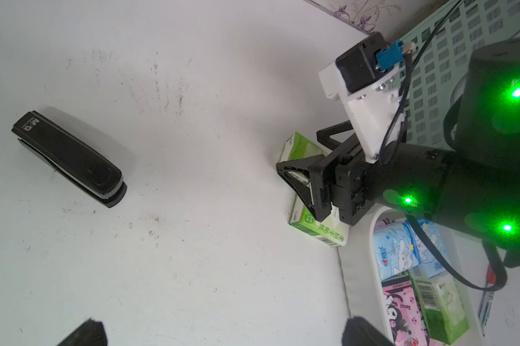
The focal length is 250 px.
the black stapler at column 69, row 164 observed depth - 224 mm
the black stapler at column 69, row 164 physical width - 31 mm
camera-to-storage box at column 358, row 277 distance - 319 mm
